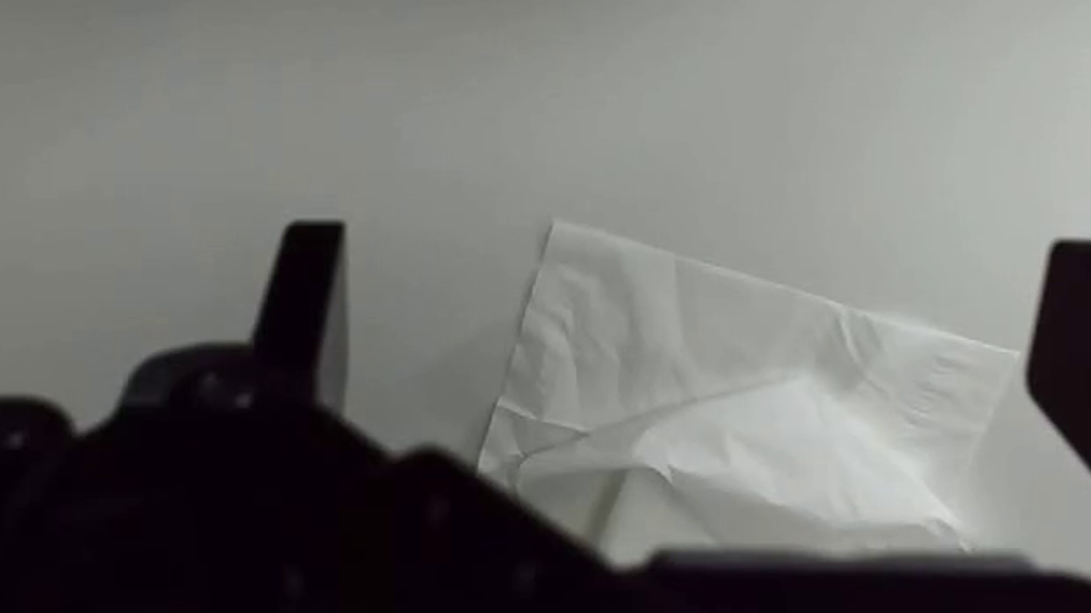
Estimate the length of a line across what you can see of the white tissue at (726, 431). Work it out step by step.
Real size ≈ 21.2 cm
Endpoints: (510, 368), (952, 498)
Apparent size = √((952 - 510)² + (498 - 368)²) = 461 px
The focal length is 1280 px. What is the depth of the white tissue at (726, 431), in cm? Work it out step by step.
Depth = focal length × real size / apparent size = 1280 × 21.2 / 461 = 58.9 cm
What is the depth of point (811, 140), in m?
0.550
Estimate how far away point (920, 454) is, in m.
0.590
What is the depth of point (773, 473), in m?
0.572
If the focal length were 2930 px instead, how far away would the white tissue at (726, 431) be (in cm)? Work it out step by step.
Depth = focal length × real size / apparent size = 2930 × 21.2 / 461 = 134.7 cm
